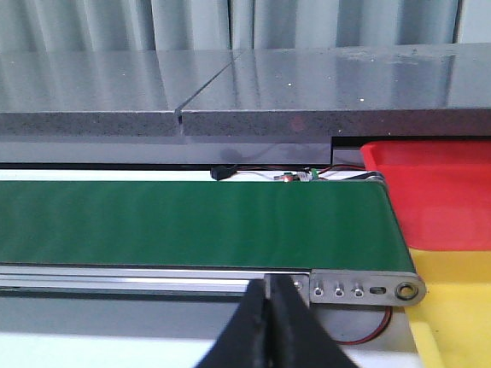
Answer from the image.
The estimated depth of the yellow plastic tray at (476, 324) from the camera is 34.3 centimeters.
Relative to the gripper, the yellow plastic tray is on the right.
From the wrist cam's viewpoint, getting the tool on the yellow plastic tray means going down.
